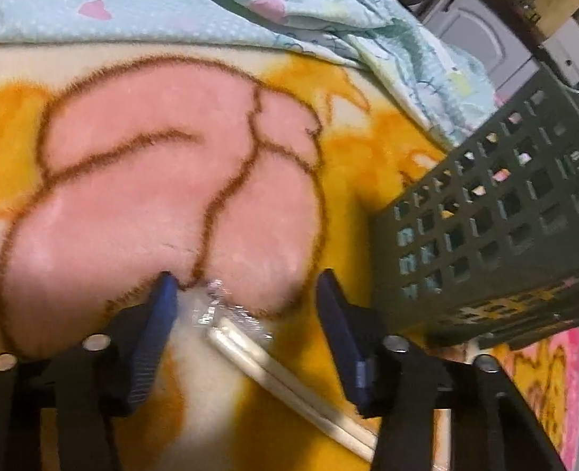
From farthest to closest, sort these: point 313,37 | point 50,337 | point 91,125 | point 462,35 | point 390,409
1. point 462,35
2. point 313,37
3. point 91,125
4. point 50,337
5. point 390,409

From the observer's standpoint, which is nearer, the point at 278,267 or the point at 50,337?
the point at 50,337

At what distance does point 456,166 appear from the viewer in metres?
0.13

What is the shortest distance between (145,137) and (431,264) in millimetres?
135

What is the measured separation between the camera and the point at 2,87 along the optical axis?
9.7 centimetres

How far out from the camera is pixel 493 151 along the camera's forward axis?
109 mm

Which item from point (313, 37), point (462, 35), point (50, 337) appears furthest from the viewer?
point (462, 35)

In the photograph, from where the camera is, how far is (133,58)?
14.0 centimetres

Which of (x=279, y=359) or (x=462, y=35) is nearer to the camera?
(x=279, y=359)

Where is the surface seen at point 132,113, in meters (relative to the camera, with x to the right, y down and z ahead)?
(-0.071, -0.055, 0.129)

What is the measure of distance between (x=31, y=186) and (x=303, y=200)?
12.2cm

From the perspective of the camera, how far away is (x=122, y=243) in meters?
0.11

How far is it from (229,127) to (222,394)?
12.0cm

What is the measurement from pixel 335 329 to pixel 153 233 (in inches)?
2.92

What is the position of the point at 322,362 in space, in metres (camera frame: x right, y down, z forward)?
(0.015, 0.053, 0.131)

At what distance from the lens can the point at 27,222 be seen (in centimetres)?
9.1

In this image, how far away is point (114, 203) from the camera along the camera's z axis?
0.366 ft

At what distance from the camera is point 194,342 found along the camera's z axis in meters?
0.11

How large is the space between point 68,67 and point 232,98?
0.09 meters

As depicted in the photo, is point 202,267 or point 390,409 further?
point 202,267

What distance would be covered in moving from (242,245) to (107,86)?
100 millimetres

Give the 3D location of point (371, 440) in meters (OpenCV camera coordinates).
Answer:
(0.041, 0.094, 0.126)

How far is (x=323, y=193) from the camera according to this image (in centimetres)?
16.5
